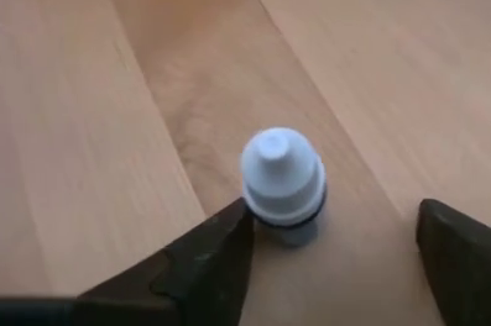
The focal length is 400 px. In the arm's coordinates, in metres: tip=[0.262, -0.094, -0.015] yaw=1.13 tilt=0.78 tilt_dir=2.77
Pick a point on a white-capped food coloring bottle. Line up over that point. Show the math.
White-capped food coloring bottle: pixel (281, 183)
Spot straight below the gripper: (338, 223)
Gap right in the image ≈ -0.011 m
Gap up in the image ≈ 0.000 m
Image right, in the arm's axes = (cos(yaw), sin(yaw)) = (cos(1.13), sin(1.13)) = (0.427, 0.904)
Image up, in the arm's axes = (-sin(yaw), cos(yaw)) = (-0.904, 0.427)
Move = gap right · image right + gap up · image up = -0.011 · (0.427, 0.904) + 0.000 · (-0.904, 0.427) = (-0.005, -0.010) m
New position = tip + move = (0.262, -0.094) + (-0.005, -0.010) = (0.257, -0.104) m
Distance to move = √((-0.005)² + (-0.010)²) = 0.011 m
Lined up to begin with (within 0.02 m)? 0.011 < 0.02, so yes
